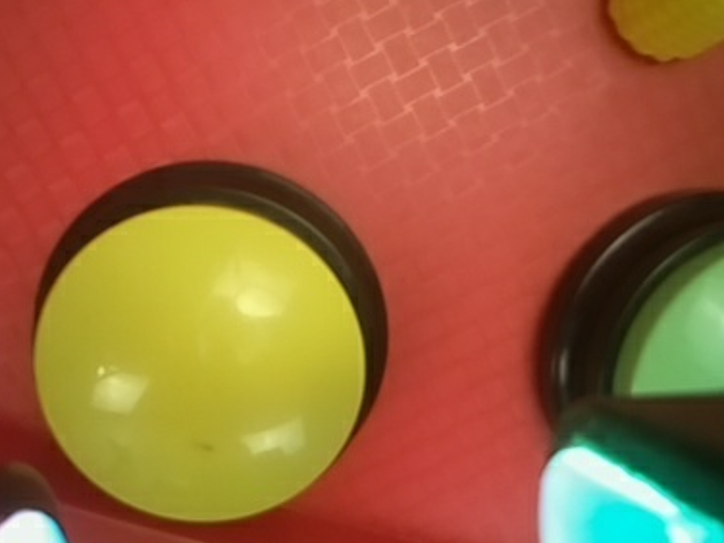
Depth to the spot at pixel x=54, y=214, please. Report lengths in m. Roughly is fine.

Approximately 0.15 m.

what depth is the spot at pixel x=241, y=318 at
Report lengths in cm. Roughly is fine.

Approximately 12 cm.

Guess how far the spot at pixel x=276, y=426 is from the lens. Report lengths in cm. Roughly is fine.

Approximately 12 cm.

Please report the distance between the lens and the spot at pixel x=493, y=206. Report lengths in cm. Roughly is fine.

Approximately 16 cm.

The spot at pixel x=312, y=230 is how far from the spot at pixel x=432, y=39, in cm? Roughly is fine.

Approximately 6 cm.

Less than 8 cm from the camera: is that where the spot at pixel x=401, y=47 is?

No.

